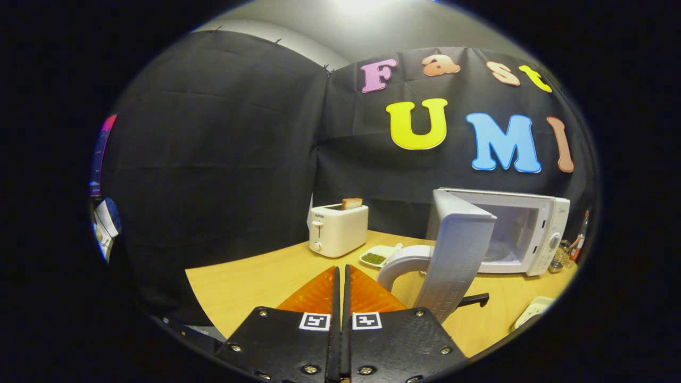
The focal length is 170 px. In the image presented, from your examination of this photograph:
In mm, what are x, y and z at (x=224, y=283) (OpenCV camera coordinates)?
(-305, 245, 307)

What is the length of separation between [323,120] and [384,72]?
55.2 cm

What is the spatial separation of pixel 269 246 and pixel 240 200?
0.331 metres

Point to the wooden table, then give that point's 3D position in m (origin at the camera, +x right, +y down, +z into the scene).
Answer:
(239,287), at (-0.254, 0.245, 0.308)

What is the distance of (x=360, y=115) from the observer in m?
0.880

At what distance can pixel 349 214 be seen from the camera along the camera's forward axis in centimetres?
54.5

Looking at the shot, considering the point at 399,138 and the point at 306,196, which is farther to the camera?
the point at 306,196

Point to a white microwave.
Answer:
(540, 233)

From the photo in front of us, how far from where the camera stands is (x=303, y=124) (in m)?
0.947

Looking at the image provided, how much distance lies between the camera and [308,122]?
38.16 inches

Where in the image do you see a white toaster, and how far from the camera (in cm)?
(338, 230), 51.5 cm

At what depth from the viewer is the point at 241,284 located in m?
0.321

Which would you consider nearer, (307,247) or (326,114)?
(307,247)

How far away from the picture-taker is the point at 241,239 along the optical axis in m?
0.753

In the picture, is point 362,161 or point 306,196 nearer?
point 362,161

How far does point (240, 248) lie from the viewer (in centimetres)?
74.5

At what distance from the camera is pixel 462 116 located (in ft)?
1.863

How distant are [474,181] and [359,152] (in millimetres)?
590

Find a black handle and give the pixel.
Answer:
(473, 300)

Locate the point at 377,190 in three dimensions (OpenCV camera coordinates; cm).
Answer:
(15.6, -4.3, 84.1)

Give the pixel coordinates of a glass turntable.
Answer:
[500, 251]

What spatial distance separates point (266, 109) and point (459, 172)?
1006mm
